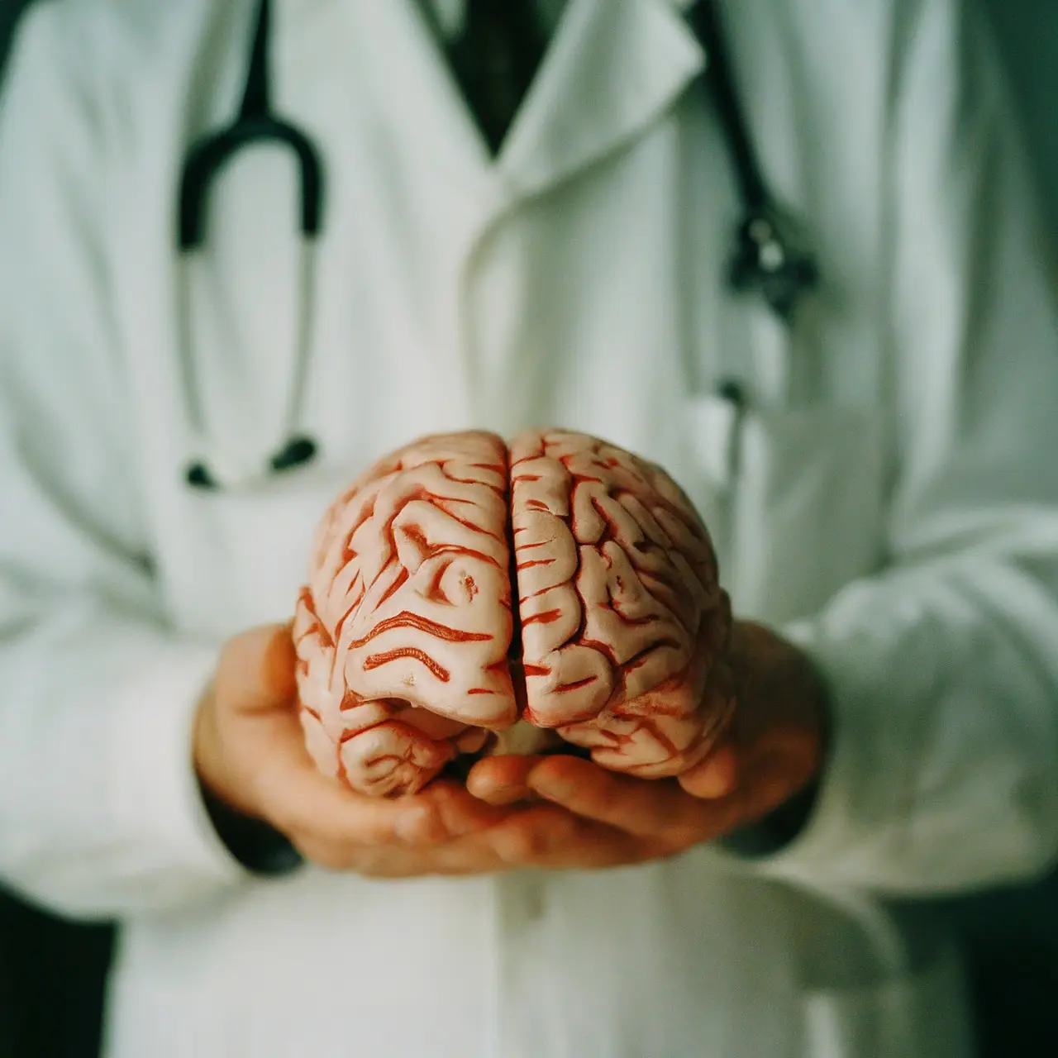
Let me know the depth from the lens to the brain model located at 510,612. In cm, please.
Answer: The camera is 46.0 centimeters from the brain model located at 510,612.
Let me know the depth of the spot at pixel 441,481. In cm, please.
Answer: The camera is 49.2 centimeters from the spot at pixel 441,481.
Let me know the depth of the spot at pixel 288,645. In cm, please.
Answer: The camera is 52.9 centimeters from the spot at pixel 288,645.
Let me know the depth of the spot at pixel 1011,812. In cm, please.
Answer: The camera is 65.5 centimeters from the spot at pixel 1011,812.
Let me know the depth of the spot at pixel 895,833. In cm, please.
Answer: The camera is 64.4 centimeters from the spot at pixel 895,833.
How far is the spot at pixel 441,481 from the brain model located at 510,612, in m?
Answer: It's about 0.058 meters.
